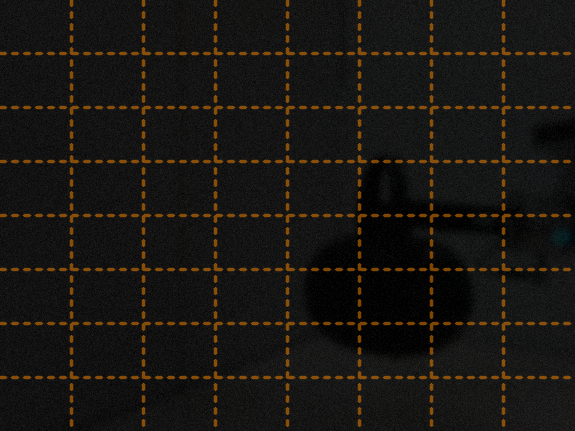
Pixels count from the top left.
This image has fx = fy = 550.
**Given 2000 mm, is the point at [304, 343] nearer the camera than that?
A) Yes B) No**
A)

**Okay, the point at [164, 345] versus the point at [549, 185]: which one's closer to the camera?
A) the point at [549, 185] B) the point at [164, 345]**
B)

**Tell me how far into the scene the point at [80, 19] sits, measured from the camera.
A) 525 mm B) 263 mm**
A)

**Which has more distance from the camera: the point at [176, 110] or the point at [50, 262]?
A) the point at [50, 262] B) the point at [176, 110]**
B)

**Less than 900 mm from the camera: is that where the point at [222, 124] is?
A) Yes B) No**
A)

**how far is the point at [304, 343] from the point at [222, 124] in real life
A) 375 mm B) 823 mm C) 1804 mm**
A)

